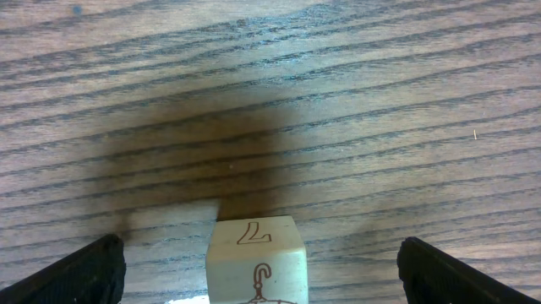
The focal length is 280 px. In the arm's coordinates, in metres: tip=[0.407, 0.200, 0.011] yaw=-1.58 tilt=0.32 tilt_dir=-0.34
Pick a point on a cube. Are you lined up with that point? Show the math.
Cube: at (256, 254)
Spot straight below the gripper: (267, 251)
Gap right in the image ≈ -0.005 m
Gap up in the image ≈ 0.006 m
Image right, in the arm's axes = (cos(yaw), sin(yaw)) = (cos(-1.58), sin(-1.58)) = (-0.009, -1.000)
Image up, in the arm's axes = (-sin(yaw), cos(yaw)) = (1.000, -0.009)
Move = gap right × image right + gap up × image up = -0.005 × (-0.009, -1.000) + 0.006 × (1.000, -0.009) = (0.006, 0.005) m
Target = tip + move = (0.407, 0.200) + (0.006, 0.005) = (0.413, 0.205) m
Length of the move = √(0.006² + 0.005²) = 0.008 m
Lined up (within 0.02 m)? 0.008 < 0.02, so yes
